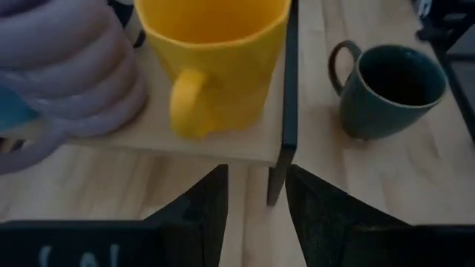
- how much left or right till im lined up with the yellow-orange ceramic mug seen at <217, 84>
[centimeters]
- 2.3 cm to the left
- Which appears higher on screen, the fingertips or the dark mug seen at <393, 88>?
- the dark mug seen at <393, 88>
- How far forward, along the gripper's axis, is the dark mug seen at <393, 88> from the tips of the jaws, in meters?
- 0.241 m
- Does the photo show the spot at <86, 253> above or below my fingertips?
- below
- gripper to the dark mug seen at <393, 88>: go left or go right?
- right
